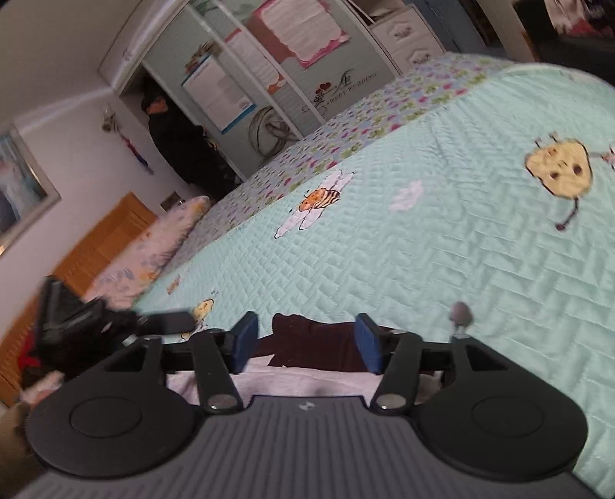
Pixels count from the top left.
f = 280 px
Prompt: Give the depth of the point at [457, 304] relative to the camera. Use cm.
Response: 17.7 cm or so.

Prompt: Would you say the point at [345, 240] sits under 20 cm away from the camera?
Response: no

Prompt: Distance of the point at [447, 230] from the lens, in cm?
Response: 23.8 cm, roughly.

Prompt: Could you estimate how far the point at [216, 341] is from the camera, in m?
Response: The camera is 0.092 m from the point at [216, 341].

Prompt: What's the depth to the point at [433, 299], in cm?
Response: Estimated at 19.6 cm.

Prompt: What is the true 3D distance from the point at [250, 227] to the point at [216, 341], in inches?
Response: The distance is about 24.7 in.

